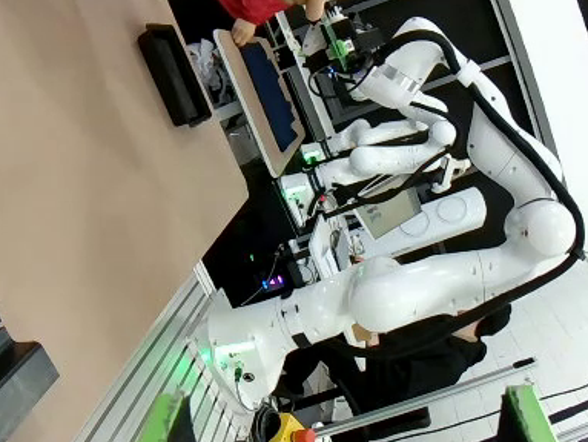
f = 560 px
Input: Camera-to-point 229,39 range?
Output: Approximately 2.051 metres.
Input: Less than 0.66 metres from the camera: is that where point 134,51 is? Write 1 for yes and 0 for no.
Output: 0
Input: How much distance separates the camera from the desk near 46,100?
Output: Close to 0.554 metres.
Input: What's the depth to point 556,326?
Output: Its depth is about 3.905 metres.
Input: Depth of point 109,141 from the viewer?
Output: 0.668 metres.
